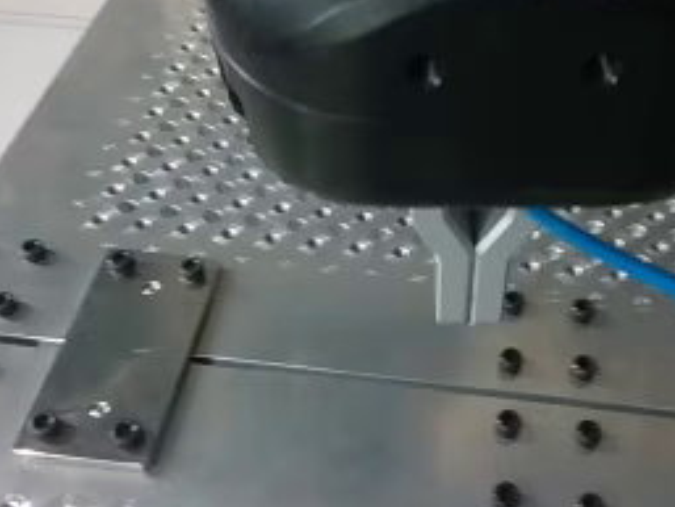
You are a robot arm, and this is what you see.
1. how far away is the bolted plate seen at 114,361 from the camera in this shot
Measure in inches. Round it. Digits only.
13
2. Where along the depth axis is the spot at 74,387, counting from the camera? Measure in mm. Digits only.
316
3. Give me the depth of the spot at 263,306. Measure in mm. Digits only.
346
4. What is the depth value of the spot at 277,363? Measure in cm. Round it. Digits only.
33
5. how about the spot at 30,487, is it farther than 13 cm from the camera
Yes.
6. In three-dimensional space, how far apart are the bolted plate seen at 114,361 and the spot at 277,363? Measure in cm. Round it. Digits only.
6
